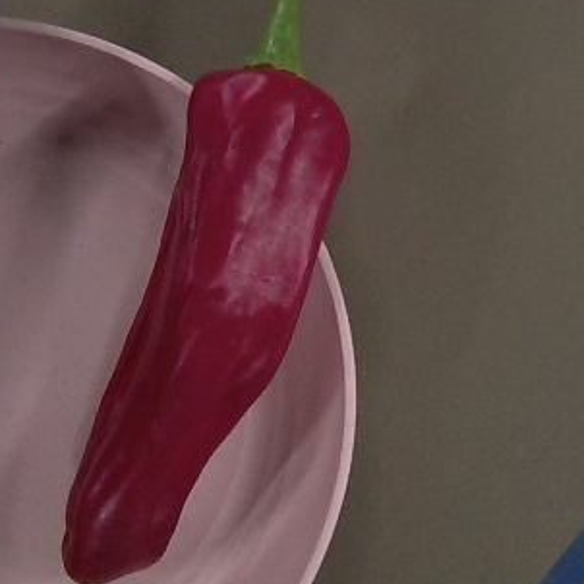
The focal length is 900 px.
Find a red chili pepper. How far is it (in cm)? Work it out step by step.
Position in the image: (267, 140)
Edge pixels: (140, 566), (299, 9)
Span in the image = √((299 − 140)² + (566 − 9)²) = 579 px
Real span ≈ 15.0 cm
Distance = focal length × real span / span in the image = 900 × 15.0 / 579 = 23.3 cm
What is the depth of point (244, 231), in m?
0.212
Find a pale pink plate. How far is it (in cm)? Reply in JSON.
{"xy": [78, 144], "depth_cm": 25.8}
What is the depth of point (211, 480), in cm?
25.3
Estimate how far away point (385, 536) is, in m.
0.263
